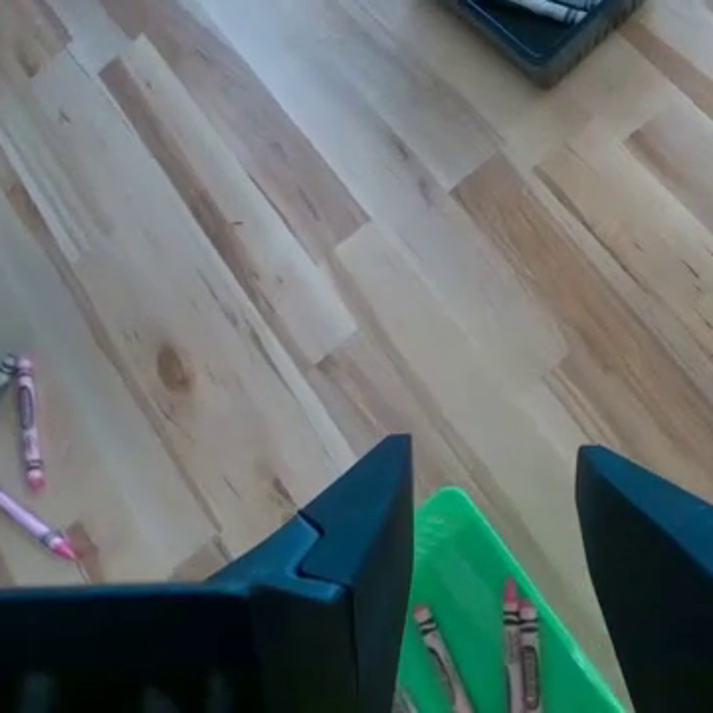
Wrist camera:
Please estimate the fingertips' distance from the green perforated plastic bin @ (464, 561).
The green perforated plastic bin @ (464, 561) is 23.5 centimetres away.
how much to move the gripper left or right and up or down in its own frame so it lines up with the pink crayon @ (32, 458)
The sideways and vertical offset from the gripper's axis to the pink crayon @ (32, 458) is 27.5 centimetres to the left and 14.3 centimetres down.
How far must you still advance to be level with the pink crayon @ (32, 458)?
About 25.5 centimetres along the axis.
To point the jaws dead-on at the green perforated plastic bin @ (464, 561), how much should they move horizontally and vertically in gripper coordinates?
The in-plane displacement from the gripper axis to the green perforated plastic bin @ (464, 561) amounts to 0.5 centimetres to the left and 15.7 centimetres down.
